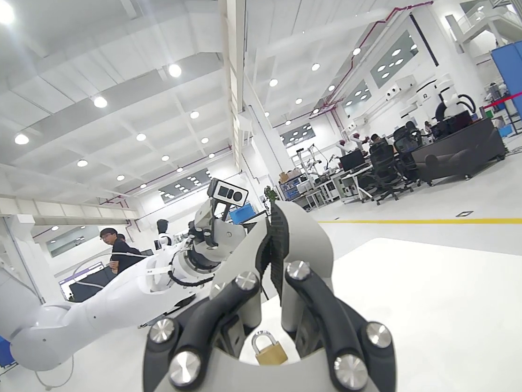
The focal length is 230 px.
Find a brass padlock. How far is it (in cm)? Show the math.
Pixel: (272, 355)
Edges: (255, 355), (279, 342)
Size in the image = sqrt((279 - 255)^2 + (355 - 342)^2) = 27 px
Real size ≈ 4.5 cm
Distance = focal length * real size / size in the image = 230 * 4.5 / 27 = 38.3 cm
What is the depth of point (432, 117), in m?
3.696
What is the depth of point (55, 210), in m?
4.662
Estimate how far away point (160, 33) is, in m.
2.821
